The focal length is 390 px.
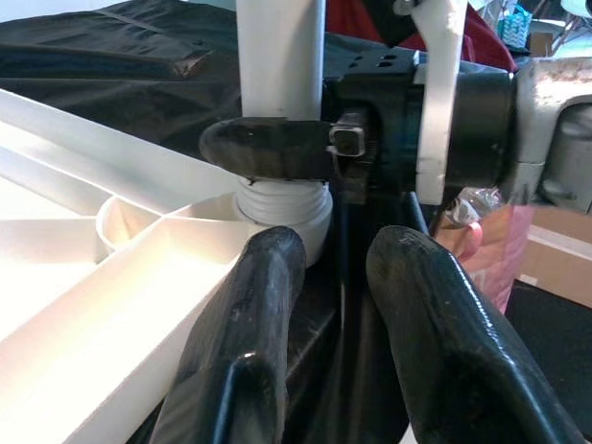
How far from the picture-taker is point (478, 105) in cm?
13.5

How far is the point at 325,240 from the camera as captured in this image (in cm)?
20.0

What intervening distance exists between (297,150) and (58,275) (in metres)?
0.130

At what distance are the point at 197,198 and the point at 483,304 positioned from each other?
0.179 metres

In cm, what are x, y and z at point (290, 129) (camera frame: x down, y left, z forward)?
(-3.6, 0.2, 15.1)

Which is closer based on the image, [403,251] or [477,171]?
[403,251]

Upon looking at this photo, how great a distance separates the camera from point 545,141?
131 millimetres

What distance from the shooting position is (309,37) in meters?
0.150

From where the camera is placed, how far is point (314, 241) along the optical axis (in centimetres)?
18.8

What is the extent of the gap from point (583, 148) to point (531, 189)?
21 mm

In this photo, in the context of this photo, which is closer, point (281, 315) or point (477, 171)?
point (281, 315)

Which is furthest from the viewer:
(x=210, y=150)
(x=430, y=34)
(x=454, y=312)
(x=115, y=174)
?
(x=115, y=174)

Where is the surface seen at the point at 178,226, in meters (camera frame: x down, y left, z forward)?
(0.002, 0.052, 0.173)

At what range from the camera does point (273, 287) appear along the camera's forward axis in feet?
0.228

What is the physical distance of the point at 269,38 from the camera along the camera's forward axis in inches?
5.84

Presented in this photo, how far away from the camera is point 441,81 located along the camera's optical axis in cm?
12.8

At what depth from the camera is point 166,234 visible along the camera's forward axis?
173 millimetres

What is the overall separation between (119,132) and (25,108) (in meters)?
0.086

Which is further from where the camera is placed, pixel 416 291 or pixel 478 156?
pixel 478 156

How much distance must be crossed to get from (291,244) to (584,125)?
0.108m

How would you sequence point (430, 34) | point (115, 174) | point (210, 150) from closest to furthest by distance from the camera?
point (430, 34), point (210, 150), point (115, 174)

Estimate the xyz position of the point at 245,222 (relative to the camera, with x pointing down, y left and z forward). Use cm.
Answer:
(0.0, 2.3, 17.9)

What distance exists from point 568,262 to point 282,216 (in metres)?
0.916
